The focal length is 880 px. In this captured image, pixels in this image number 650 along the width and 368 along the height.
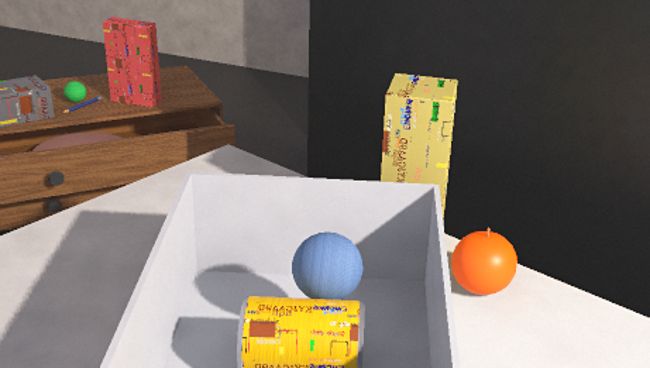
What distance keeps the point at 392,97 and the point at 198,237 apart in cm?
25.4

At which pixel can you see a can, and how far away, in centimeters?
[301,339], 77.1 centimeters

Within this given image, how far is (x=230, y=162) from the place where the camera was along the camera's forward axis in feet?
4.02

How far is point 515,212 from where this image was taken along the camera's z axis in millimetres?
1208

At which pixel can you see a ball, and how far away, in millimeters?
[327,267], 802 millimeters

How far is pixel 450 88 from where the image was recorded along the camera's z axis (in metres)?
0.95

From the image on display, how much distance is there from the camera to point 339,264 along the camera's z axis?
2.639ft

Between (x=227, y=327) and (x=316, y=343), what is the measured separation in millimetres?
144

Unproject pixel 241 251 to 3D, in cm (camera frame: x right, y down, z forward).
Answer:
(-8.9, 7.3, 96.1)

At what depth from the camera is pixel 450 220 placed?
4.237ft

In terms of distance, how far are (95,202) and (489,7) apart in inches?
21.68

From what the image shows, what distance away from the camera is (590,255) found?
1150 millimetres

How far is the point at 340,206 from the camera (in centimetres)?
92.9

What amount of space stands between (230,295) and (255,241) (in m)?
0.06

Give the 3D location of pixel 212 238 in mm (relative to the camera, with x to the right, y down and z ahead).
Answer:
(-119, 59, 956)

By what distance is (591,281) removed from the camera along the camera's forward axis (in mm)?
1161
